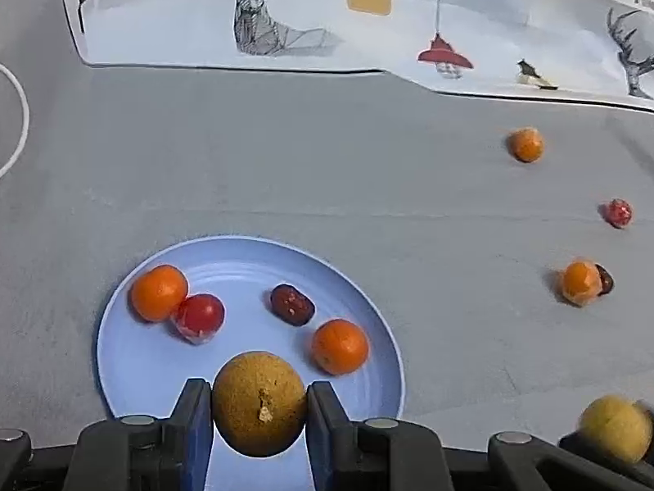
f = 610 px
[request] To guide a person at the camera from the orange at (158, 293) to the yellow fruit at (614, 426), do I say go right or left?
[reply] Right.
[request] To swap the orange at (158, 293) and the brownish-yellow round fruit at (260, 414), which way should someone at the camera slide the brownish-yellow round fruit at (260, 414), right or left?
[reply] Left.
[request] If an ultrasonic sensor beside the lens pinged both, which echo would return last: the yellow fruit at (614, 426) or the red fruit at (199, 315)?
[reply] The red fruit.
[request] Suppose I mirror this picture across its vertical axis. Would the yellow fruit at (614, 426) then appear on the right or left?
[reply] Left.
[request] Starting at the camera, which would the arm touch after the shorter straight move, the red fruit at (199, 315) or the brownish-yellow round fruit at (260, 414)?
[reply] The brownish-yellow round fruit.
